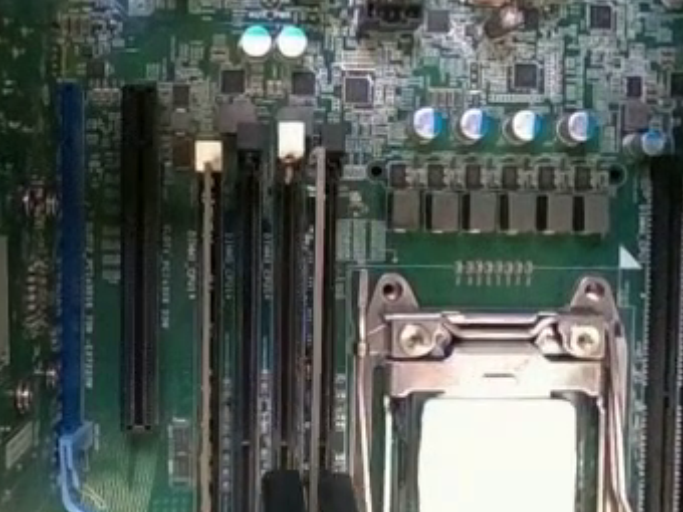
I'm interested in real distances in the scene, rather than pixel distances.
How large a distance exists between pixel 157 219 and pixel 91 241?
1.9 centimetres

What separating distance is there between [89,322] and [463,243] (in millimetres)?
103

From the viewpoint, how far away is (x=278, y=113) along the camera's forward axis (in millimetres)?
209

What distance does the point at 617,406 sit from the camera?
22.4 centimetres

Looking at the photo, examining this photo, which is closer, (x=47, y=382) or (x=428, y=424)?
(x=47, y=382)

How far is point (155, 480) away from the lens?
0.209 m

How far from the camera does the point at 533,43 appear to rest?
221 millimetres

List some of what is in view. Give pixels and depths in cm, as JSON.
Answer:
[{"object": "CPU socket", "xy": [493, 426], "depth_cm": 21.6}, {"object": "green motherboard", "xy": [551, 5], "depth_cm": 22.2}, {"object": "white slot latches", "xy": [292, 139], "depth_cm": 19.3}]

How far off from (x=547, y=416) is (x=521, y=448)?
0.011 metres

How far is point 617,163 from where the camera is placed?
0.226 meters

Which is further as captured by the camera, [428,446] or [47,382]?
[428,446]

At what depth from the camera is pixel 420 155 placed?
0.217 metres

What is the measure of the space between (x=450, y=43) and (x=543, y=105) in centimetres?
3.0

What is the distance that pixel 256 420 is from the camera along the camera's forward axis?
0.689 feet

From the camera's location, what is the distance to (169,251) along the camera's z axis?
0.682ft

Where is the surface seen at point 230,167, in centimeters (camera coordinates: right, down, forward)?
(-2.9, -2.3, 20.2)

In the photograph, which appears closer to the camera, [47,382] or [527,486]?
[47,382]

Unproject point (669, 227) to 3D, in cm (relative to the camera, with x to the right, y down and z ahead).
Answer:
(8.8, -0.8, 22.5)
